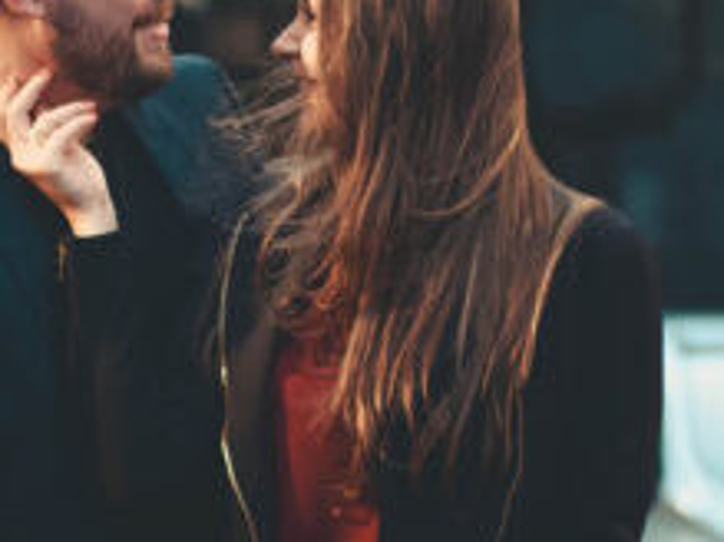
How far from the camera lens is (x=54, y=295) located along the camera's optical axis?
343 cm

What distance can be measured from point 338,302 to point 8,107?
38cm

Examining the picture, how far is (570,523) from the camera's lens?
345cm

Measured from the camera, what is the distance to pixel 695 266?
93.0 ft

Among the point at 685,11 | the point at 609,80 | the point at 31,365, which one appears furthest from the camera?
the point at 609,80

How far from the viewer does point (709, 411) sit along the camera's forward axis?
11.0 m

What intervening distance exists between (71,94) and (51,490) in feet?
1.34

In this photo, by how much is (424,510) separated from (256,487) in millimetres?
165

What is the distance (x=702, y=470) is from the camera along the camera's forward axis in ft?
35.0

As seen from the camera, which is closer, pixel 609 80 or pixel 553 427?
pixel 553 427

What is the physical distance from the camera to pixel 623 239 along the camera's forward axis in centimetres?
349

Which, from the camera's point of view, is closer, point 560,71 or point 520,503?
point 520,503

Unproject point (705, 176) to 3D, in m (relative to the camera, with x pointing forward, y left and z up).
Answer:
(28.22, -2.76, 0.76)

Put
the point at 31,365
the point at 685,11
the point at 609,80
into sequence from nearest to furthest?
the point at 31,365, the point at 685,11, the point at 609,80

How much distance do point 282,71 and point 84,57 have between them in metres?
0.23

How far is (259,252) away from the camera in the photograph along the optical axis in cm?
345

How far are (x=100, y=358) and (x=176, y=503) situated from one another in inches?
6.3

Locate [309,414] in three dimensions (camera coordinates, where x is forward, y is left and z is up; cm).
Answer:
(343, 5, -14)

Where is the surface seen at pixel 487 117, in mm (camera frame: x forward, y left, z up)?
(3452, -123, 151)

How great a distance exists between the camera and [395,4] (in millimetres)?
3387

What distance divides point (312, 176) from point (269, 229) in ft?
0.23

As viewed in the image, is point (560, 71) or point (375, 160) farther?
point (560, 71)

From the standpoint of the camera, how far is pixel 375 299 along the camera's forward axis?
11.2ft
